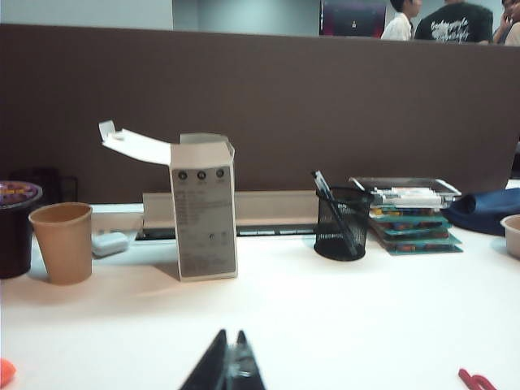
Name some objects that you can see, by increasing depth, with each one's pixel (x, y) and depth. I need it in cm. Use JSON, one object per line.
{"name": "white cardboard box", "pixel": [201, 166], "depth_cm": 45.7}
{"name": "brown paper cup", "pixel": [62, 231], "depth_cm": 46.1}
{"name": "dark plastic cup", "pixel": [18, 199], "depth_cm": 47.9}
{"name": "black mesh pen holder", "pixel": [342, 226], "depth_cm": 56.7}
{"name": "pen", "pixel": [348, 237], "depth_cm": 57.3}
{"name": "stack of teal packets", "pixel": [400, 231], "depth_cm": 62.6}
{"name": "clear plastic box", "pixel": [394, 192], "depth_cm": 69.0}
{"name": "dark blue cloth", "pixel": [483, 212], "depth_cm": 69.5}

